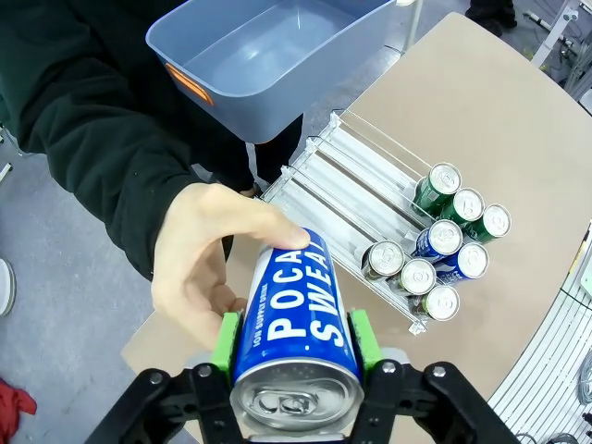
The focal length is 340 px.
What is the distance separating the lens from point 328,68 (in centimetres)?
34.6

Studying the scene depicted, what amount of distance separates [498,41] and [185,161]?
88.4cm

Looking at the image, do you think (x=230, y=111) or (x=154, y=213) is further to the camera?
(x=230, y=111)

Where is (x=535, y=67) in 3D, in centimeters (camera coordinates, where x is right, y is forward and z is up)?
(64.3, 65.9, 42.1)

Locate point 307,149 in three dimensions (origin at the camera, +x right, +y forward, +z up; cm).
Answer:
(2.1, 63.9, 14.6)

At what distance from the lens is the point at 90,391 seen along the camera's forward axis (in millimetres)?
1396

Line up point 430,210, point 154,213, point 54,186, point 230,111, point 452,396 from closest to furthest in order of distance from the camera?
point 452,396 → point 154,213 → point 230,111 → point 430,210 → point 54,186

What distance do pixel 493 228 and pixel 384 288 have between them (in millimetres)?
216

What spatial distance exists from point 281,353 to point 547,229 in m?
0.70

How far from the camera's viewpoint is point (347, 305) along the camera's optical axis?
57.2cm

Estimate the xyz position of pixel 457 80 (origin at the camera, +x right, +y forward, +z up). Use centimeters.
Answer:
(37.4, 66.2, 33.6)

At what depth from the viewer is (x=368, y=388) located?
0.09 metres

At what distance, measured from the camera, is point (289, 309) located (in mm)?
125

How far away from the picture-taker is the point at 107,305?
1.52 meters

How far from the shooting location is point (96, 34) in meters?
0.34

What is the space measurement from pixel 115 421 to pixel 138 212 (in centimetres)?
17.6

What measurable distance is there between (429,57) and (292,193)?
1.556 ft

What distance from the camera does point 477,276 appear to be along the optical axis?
0.42 metres

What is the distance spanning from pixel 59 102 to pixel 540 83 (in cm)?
99.2

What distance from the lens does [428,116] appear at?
2.112 ft

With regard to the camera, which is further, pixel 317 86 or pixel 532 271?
pixel 532 271

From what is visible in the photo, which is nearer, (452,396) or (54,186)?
(452,396)

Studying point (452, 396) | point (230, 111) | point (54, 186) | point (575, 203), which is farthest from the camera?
point (54, 186)
